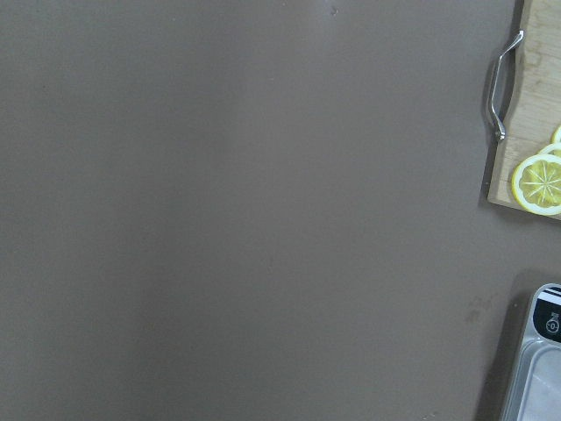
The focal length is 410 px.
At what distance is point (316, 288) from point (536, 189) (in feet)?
0.743

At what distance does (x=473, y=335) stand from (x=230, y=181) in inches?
10.95

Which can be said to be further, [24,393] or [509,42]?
[509,42]

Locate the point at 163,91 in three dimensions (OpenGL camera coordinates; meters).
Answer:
(-0.117, 0.121, -0.407)

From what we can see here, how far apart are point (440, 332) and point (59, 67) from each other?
1.499 feet

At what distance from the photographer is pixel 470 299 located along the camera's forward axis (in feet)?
1.294

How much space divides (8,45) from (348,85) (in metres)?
0.345

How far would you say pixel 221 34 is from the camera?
0.412 m

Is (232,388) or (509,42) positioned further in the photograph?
(509,42)

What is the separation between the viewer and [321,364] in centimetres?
38.7

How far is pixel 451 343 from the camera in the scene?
39.0 cm

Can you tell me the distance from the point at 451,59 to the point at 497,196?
14.7 cm

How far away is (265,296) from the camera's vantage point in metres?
0.391

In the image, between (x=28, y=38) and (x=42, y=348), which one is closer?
(x=42, y=348)

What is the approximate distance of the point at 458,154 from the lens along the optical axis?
40.6 centimetres

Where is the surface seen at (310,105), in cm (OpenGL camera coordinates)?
(3.0, 10.7, -40.8)

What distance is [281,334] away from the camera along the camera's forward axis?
38.9 cm

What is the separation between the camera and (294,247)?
0.396 meters

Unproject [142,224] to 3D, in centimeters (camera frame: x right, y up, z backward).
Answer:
(-13.4, -1.1, -39.5)

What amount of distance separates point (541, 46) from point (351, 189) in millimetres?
234

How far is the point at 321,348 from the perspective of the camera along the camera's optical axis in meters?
0.388
